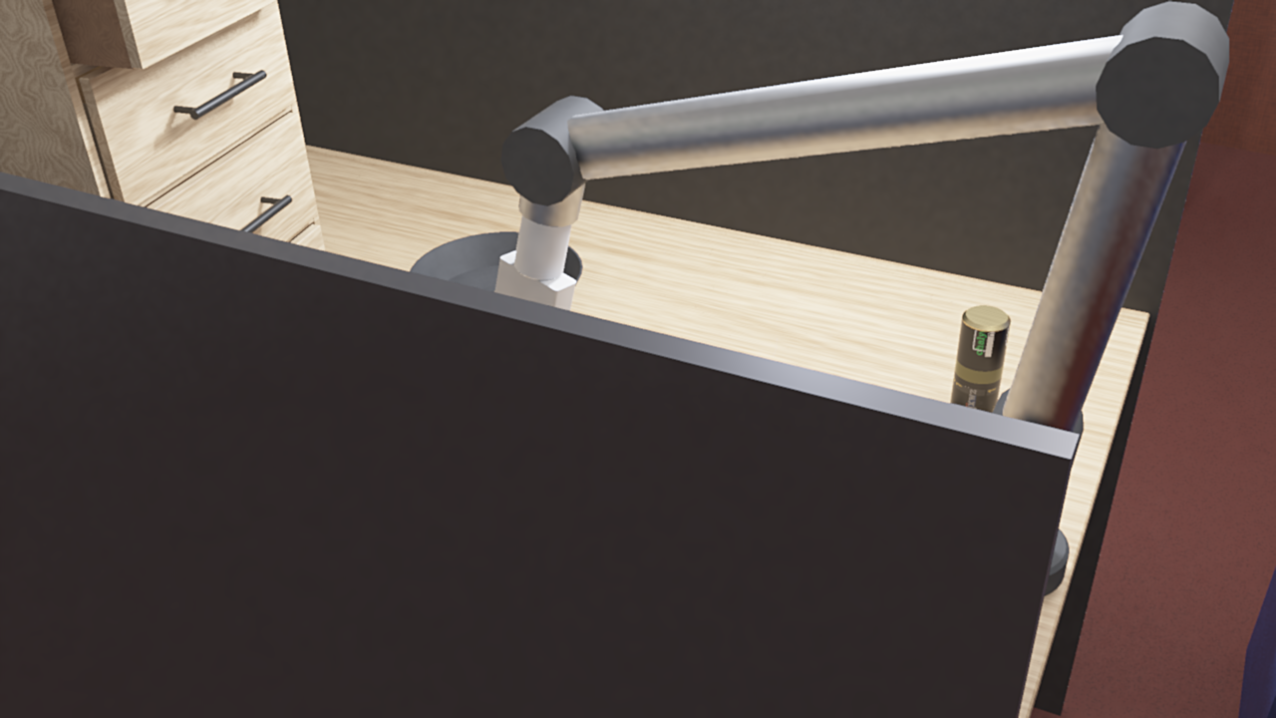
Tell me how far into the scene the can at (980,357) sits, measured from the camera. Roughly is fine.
roughly 1.3 metres
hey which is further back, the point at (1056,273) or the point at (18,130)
the point at (18,130)
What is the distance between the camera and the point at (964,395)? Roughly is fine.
roughly 1.3 metres
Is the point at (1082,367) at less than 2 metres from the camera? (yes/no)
yes
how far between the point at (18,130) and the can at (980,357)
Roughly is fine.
roughly 1.0 metres
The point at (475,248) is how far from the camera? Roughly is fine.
roughly 1.7 metres
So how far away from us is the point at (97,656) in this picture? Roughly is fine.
roughly 1.1 metres
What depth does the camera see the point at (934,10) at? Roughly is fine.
roughly 1.5 metres
